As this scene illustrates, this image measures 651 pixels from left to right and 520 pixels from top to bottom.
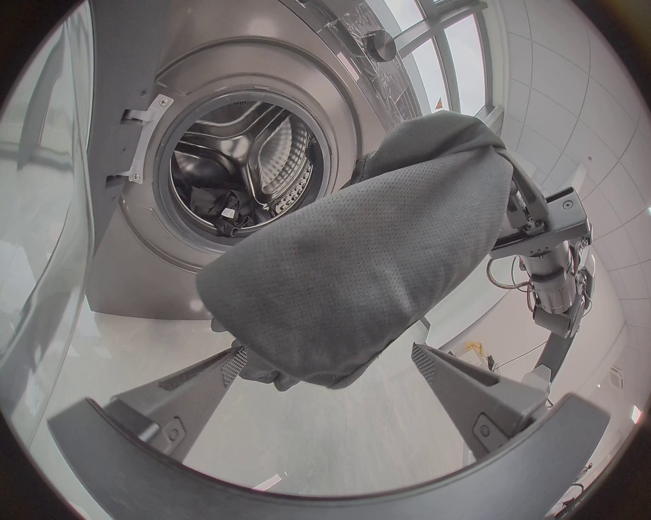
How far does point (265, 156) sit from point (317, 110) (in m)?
0.334

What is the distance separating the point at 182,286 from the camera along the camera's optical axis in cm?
34.5

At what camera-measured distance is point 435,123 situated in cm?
8.0

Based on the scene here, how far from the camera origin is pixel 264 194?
617 mm

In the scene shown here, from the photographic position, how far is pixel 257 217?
0.473 metres

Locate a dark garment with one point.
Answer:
(358, 263)

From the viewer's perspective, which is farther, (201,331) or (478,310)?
(478,310)

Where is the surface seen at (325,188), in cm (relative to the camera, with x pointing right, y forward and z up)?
(0.0, 36.5, 15.3)

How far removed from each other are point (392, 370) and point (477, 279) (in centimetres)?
197.2

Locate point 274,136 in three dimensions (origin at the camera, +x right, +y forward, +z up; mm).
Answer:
(-162, 473, 388)

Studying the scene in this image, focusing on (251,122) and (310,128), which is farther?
(251,122)

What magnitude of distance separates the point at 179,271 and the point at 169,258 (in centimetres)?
4.0

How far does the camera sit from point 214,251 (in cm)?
33.3

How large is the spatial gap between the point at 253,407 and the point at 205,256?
438 mm

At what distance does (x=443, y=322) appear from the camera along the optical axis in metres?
1.860

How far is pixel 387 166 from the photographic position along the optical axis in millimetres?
93

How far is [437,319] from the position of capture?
7.297 feet
